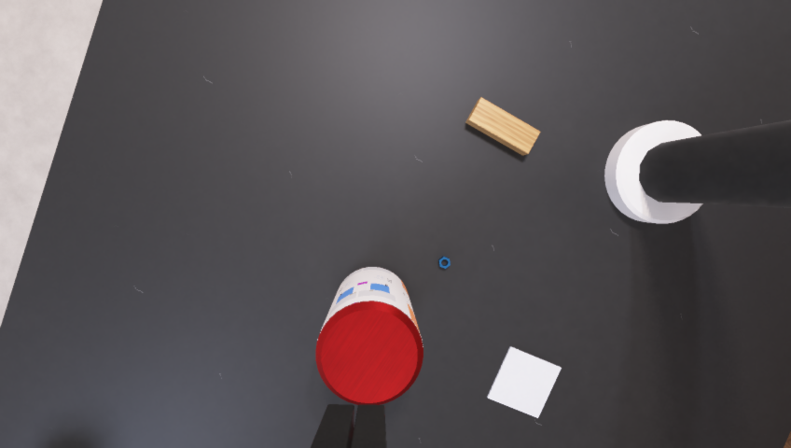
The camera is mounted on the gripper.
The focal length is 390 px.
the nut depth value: 35 centimeters
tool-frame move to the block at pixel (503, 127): 11 centimeters to the right; 12 centimeters up; 23 centimeters forward
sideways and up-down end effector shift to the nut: 6 centimeters to the right; 0 centimeters up
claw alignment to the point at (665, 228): 26 centimeters to the right; 3 centimeters up
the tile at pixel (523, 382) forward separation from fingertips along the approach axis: 24 centimeters
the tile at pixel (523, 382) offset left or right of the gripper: 13 centimeters to the right
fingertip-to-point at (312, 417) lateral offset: 7 centimeters to the left
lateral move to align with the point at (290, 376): 8 centimeters to the left
